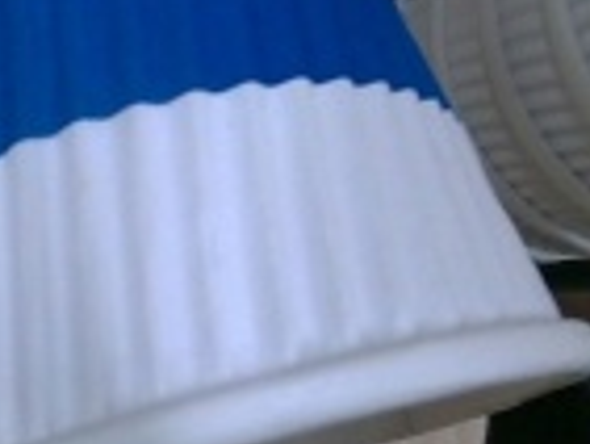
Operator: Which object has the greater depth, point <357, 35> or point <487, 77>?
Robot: Point <487, 77> is more distant.
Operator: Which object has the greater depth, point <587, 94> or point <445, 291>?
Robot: Point <587, 94> is more distant.
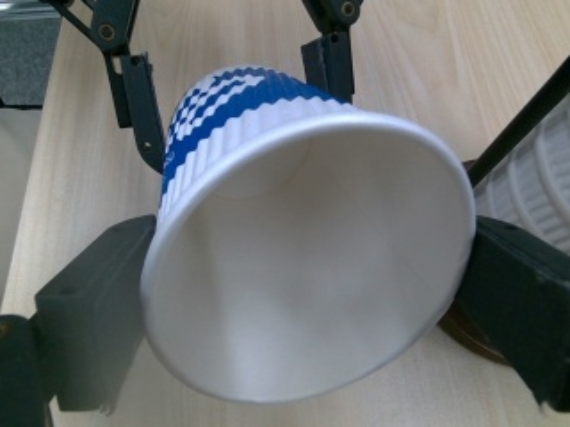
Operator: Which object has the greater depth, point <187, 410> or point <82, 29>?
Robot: Point <187, 410> is more distant.
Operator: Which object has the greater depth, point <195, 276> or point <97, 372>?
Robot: Point <195, 276> is more distant.
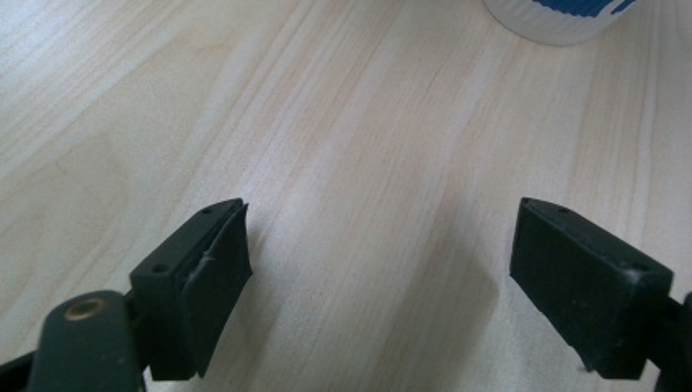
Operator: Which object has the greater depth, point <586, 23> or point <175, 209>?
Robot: Point <586, 23> is more distant.
